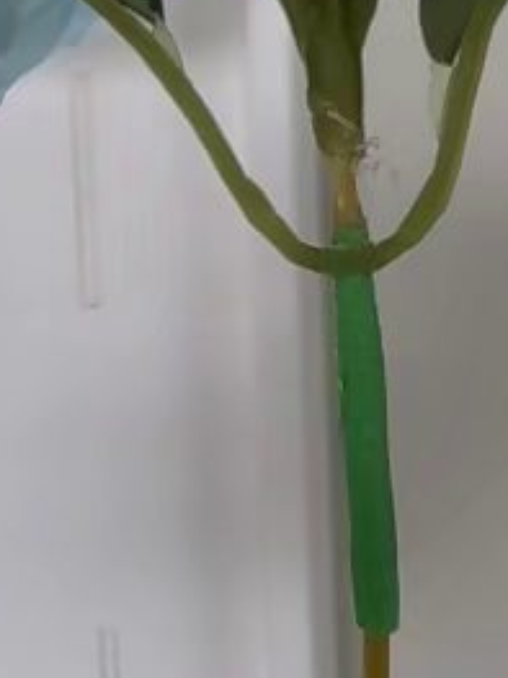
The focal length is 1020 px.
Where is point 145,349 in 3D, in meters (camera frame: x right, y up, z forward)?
(-0.034, -0.003, 0.327)

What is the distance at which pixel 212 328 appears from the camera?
322 millimetres

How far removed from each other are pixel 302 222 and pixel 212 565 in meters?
0.113

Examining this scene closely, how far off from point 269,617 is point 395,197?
0.460 ft

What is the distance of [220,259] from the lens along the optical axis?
32.0 centimetres

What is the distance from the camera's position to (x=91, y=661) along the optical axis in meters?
0.340

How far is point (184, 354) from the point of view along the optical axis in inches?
12.79

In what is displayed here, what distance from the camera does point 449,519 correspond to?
1.068ft

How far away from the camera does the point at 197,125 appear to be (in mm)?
318

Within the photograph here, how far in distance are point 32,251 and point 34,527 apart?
0.089 meters

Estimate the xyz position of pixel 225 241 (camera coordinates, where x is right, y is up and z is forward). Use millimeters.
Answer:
(-8, 31, 319)

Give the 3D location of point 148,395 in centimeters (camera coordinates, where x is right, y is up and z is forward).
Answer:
(-3.3, -1.8, 32.8)

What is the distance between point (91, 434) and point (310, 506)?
0.074 m

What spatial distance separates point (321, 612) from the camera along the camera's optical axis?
1.086 ft

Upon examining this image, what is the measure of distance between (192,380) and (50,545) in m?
0.072

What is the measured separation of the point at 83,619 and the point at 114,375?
0.266 ft

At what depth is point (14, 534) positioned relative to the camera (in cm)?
34.1

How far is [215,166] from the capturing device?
0.318 meters
